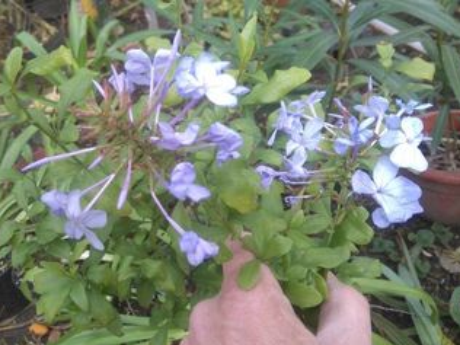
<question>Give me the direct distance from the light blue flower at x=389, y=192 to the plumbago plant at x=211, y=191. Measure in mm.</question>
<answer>124</answer>
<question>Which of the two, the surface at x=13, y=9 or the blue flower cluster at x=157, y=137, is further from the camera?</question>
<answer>surface at x=13, y=9</answer>
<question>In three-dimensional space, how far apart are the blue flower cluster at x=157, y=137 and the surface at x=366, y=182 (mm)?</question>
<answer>147</answer>
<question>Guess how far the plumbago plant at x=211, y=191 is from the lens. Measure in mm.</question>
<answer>738</answer>
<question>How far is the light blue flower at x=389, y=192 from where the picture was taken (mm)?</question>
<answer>707</answer>
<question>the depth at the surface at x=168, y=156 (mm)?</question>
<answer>697</answer>
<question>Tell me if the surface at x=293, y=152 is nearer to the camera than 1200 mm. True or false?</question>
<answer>true</answer>
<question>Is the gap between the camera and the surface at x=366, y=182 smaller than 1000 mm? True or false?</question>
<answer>true</answer>
